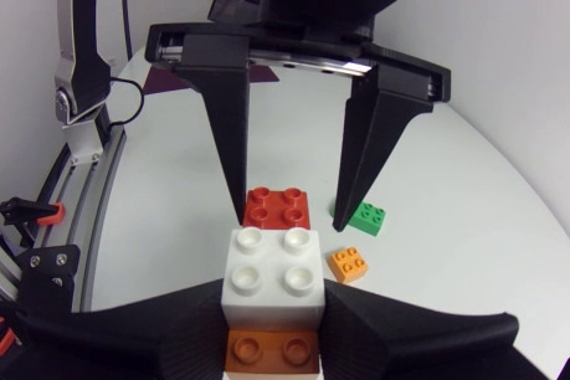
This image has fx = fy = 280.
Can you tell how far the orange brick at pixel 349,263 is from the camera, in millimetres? around 287 millimetres
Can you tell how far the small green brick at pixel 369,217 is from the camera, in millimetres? around 340 millimetres
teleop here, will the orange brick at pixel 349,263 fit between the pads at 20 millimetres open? no
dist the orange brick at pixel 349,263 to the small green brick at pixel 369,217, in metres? around 0.081 metres
